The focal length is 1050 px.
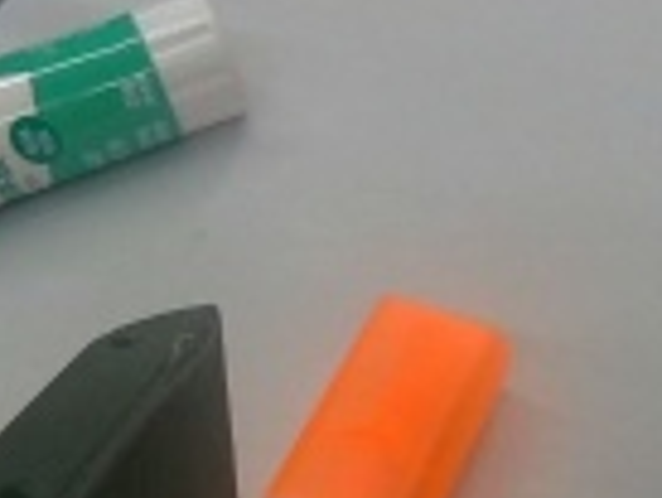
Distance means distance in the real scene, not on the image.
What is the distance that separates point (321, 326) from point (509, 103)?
64 millimetres

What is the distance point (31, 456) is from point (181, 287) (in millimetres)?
125

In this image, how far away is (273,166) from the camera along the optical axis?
0.218m

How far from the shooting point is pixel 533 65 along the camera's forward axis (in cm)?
22.3

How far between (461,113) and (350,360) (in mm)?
73

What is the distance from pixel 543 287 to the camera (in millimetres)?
186

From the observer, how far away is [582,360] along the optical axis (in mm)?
175

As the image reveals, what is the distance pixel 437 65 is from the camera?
0.749 ft

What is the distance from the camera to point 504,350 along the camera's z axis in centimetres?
16.4

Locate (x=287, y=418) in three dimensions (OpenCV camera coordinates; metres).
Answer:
(-0.007, 0.029, 0.178)

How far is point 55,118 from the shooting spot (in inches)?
8.17

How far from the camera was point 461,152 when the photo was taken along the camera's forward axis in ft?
0.693

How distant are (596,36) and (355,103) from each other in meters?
0.054

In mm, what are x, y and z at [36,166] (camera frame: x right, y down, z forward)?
(-54, -15, 211)

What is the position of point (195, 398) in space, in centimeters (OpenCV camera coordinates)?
(-1.1, 1.3, 9.2)

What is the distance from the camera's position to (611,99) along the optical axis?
0.213 m
